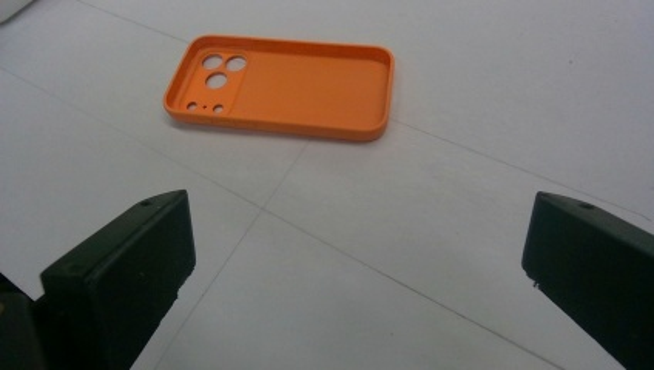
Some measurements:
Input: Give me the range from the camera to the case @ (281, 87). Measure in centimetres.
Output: The range from the camera to the case @ (281, 87) is 24.1 centimetres.
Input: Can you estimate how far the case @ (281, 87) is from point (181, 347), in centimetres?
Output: As the crow flies, point (181, 347) to the case @ (281, 87) is 17.4 centimetres.
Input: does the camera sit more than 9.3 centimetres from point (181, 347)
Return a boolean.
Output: True
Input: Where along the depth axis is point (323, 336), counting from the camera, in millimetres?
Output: The distance between the lens and point (323, 336) is 167 millimetres.
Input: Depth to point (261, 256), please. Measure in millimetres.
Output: Point (261, 256) appears at a camera distance of 189 millimetres.
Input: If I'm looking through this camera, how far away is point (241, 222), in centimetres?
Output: The depth of point (241, 222) is 19.9 centimetres.
